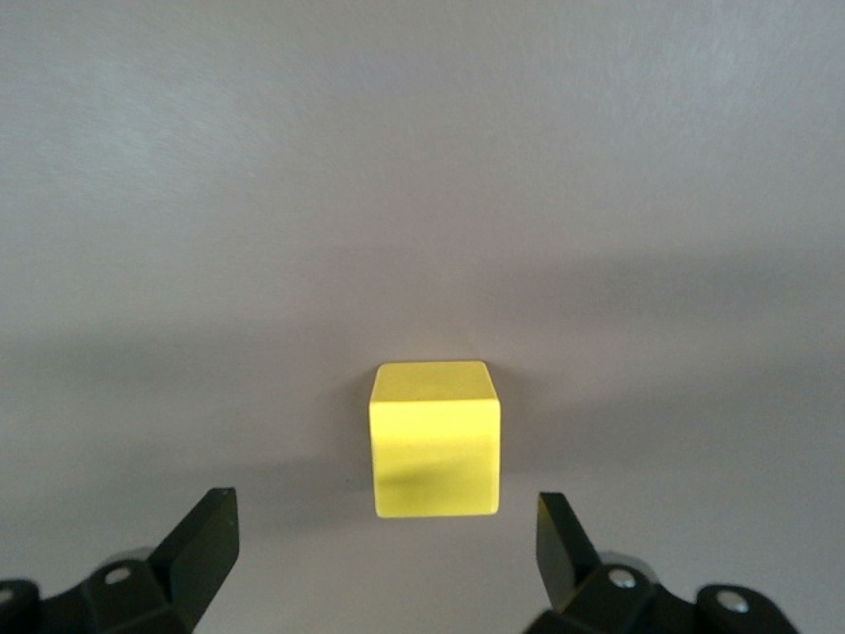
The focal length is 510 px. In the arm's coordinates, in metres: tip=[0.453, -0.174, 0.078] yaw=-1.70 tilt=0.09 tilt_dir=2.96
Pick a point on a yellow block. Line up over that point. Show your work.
Yellow block: at (436, 416)
Spot straight below the gripper: (397, 458)
Offset right in the picture: about 0.015 m
Offset up in the picture: about 0.017 m
Picture right, in the arm's axes = (cos(yaw), sin(yaw)) = (cos(-1.70), sin(-1.70)) = (-0.129, -0.992)
Picture up, in the arm's axes = (-sin(yaw), cos(yaw)) = (0.992, -0.129)
Move = offset right * picture right + offset up * picture up = 0.015 * (-0.129, -0.992) + 0.017 * (0.992, -0.129) = (0.015, -0.017) m
Goal = tip + move = (0.453, -0.174) + (0.015, -0.017) = (0.468, -0.191) m
Distance to move = sqrt(0.015^2 + (-0.017)^2) = 0.023 m
Lined up to begin with (within 0.02 m)? 0.023 >= 0.02, so no
